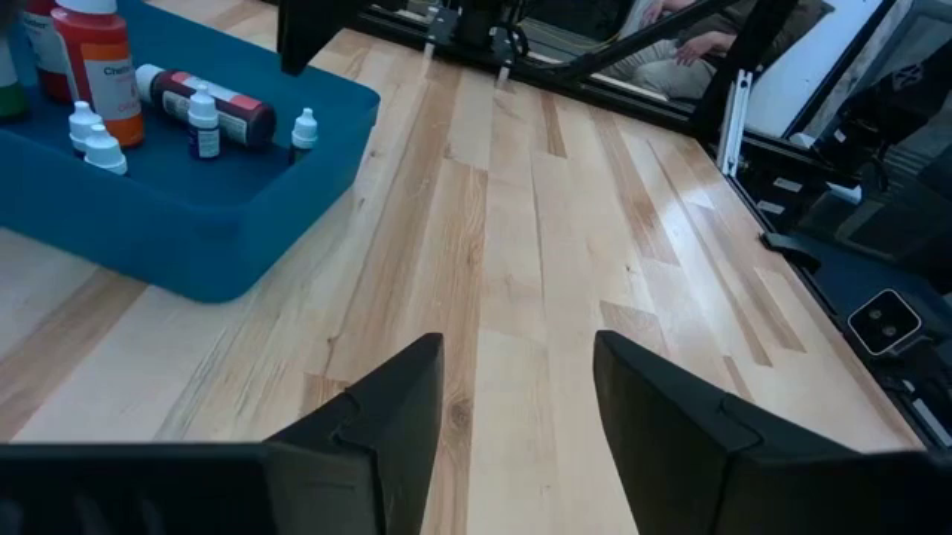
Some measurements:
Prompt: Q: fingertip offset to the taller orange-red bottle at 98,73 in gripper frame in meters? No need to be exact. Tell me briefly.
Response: That's 0.23 metres to the left, 0.07 metres up and 0.21 metres forward.

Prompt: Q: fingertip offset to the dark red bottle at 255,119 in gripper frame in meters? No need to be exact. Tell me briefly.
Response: That's 0.17 metres to the left, 0.04 metres up and 0.25 metres forward.

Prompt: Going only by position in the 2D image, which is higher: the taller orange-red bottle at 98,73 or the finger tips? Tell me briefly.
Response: In the 2D image, the taller orange-red bottle at 98,73 appears higher than the finger tips.

